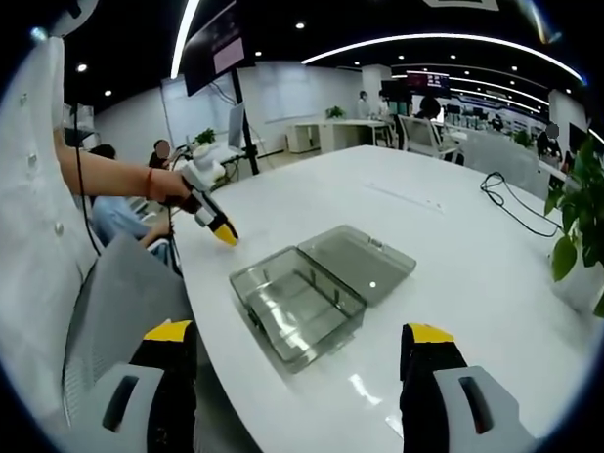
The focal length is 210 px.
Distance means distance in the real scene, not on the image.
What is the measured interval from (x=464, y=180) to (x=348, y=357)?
31.40 inches

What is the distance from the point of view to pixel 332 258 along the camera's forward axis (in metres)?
0.319

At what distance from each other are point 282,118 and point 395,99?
2909mm

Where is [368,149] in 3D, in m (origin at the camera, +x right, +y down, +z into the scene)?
(0.394, -0.454, 1.117)

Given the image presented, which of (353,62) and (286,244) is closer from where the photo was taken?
(286,244)

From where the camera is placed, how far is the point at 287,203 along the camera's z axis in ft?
1.916

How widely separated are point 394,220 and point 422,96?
8.646ft

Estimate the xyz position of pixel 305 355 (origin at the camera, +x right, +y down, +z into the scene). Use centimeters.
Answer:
(0.4, 13.0, 17.8)

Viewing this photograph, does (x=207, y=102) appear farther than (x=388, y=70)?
No

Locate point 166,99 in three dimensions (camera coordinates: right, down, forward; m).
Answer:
(-3.105, -3.004, 3.345)

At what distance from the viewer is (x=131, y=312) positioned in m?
0.195

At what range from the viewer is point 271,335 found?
23.9 centimetres

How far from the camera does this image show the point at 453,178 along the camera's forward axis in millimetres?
636

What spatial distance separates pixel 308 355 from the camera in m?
0.184

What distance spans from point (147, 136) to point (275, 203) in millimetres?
4886

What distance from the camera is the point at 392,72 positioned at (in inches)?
173.43

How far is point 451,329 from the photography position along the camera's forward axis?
0.194 metres

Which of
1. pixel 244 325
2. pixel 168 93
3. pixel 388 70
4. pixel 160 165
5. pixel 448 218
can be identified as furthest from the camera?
pixel 388 70

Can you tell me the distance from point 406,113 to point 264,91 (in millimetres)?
3399

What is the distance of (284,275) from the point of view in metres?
0.331

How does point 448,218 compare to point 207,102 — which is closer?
point 448,218

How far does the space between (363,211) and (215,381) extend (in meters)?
0.456

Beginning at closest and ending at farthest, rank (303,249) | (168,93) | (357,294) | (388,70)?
(357,294)
(303,249)
(168,93)
(388,70)
